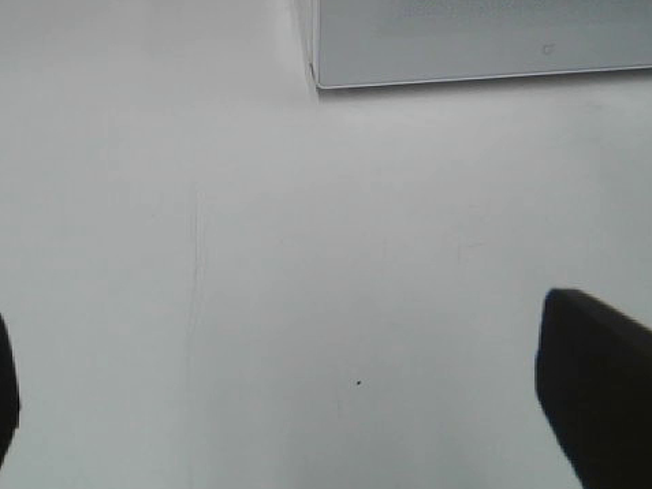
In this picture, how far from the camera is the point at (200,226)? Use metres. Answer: 0.462 m
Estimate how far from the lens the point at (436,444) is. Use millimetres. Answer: 375 mm
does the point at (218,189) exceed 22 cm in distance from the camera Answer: yes
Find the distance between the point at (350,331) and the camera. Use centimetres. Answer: 41.4 cm
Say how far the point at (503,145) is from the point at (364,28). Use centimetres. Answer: 13.6 cm
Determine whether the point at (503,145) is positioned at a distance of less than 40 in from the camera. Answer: yes
